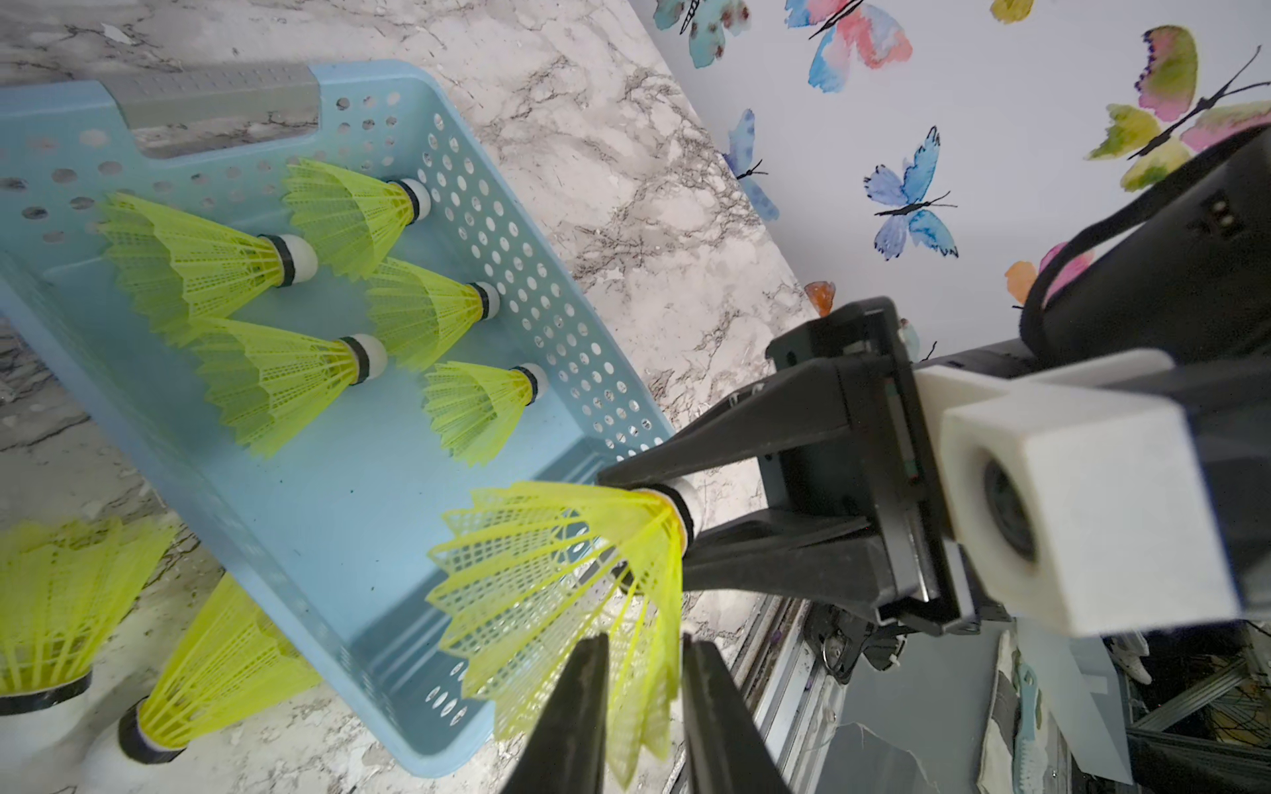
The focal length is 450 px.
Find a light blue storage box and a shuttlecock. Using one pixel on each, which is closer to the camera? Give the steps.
Light blue storage box: at (320, 522), depth: about 24.6 cm
Shuttlecock: at (192, 266), depth: about 20.6 cm
Comparison: 20.6 < 24.6
Closer to the camera: shuttlecock
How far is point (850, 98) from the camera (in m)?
0.540
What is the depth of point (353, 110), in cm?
25.4
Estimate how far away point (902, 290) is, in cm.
60.9
